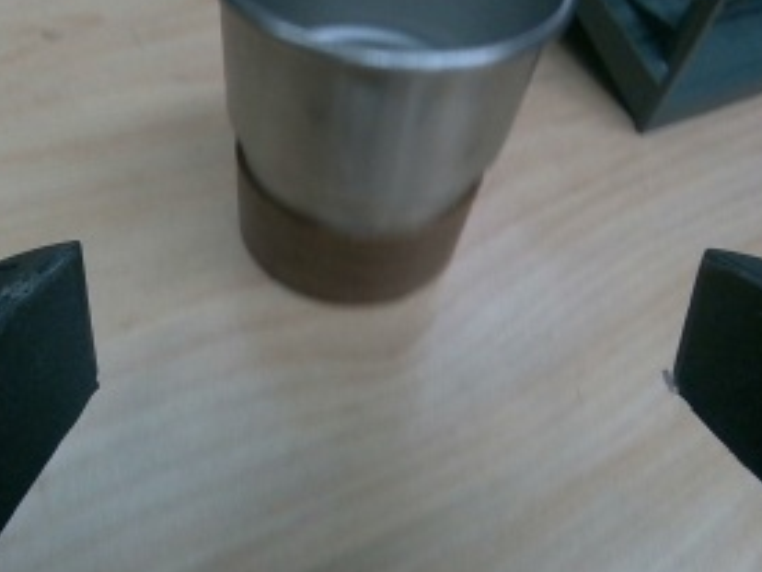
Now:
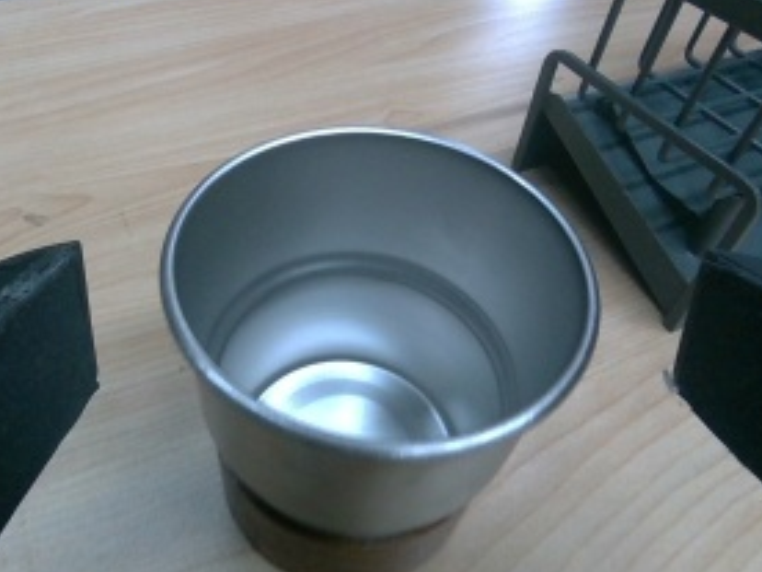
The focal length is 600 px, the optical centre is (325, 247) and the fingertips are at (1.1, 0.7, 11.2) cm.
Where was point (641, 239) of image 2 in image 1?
[620, 51]
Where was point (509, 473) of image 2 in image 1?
[496, 230]
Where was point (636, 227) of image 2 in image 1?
[615, 41]
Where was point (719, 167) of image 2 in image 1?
out of view
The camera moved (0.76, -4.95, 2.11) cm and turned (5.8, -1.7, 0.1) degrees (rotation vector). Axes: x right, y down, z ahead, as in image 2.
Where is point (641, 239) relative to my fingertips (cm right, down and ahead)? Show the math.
Match in image 1: (620, 51)
Lens distortion: small
Corrected for the turn = (620, 51) rotated by (-5.8, 1.7, -0.1) degrees = (634, 113)
Disparity in y = 113 - 239 = -126 px
Pixels from centre = 113 - 247 = -134 px
Depth = (focal length * move down - pixels from centre * move ahead) / disparity = (600 * (-4.95) - (-134) * 2.11) / (-126) = (-2970 - (-282.74)) / (-126) = -2687.26 / (-126) = 21.3 cm
Right of the camera = (x - centre x) * depth / focal length = (641 - 325) * 21.3 / 600 = 11.2 cm
Down from the camera = (y - centre y) * depth / focal length = (239 - 247) * 21.3 / 600 = -0.3 cm
From the fingertips = (right, down, depth) - fingertips = (11.2, -0.3, 21.3) - (1.1, 0.7, 11.2) = (10.1, -1.0, 10.1) cm
Between the fingers? no
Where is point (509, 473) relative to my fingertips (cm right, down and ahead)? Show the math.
Match in image 1: (496, 230)
Lens distortion: small
Corrected for the turn = (496, 230) rotated by (-5.8, 1.7, -0.1) degrees = (516, 291)
Disparity in y = 291 - 473 = -182 px
Pixels from centre = 291 - 247 = 44 px
Depth = (focal length * move down - pixels from centre * move ahead) / disparity = (600 * (-4.95) - 44 * 2.11) / (-182) = (-2970 - 92.84) / (-182) = -3062.84 / (-182) = 16.8 cm
Right of the camera = (x - centre x) * depth / focal length = (509 - 325) * 16.8 / 600 = 5.2 cm
Down from the camera = (y - centre y) * depth / focal length = (473 - 247) * 16.8 / 600 = 6.3 cm
From the fingertips = (right, down, depth) - fingertips = (5.2, 6.3, 16.8) - (1.1, 0.7, 11.2) = (4.1, 5.6, 5.6) cm
Between the fingers? no
